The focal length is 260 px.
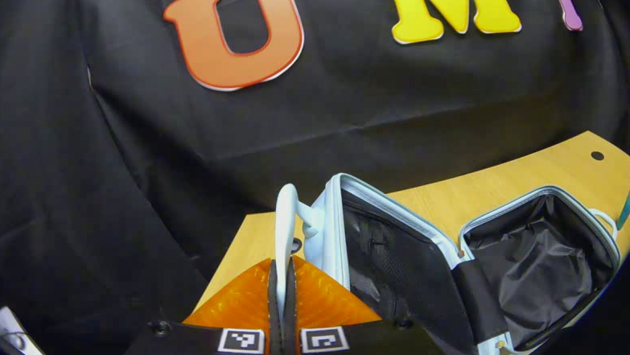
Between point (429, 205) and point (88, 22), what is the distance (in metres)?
0.959

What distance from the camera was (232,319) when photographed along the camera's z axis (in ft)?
0.260

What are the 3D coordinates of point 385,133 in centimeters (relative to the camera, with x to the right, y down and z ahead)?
(15.0, -10.2, 52.0)

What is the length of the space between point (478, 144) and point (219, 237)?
2.356 feet

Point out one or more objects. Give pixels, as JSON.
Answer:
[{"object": "lid", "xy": [390, 258]}]

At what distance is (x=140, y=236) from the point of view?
0.521 metres

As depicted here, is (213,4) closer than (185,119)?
Yes

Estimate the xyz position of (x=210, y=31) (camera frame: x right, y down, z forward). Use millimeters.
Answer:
(-210, -340, 421)

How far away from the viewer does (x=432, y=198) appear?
0.526m

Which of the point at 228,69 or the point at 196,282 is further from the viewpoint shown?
the point at 196,282

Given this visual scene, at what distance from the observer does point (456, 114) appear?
47.9 cm

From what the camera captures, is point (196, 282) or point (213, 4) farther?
point (196, 282)

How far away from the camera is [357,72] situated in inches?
18.19

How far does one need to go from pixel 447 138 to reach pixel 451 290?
1.239 feet

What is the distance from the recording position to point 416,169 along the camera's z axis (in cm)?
56.1

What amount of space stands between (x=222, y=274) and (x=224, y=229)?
0.227 meters

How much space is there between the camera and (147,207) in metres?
0.535

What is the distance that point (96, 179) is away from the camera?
1.412 ft
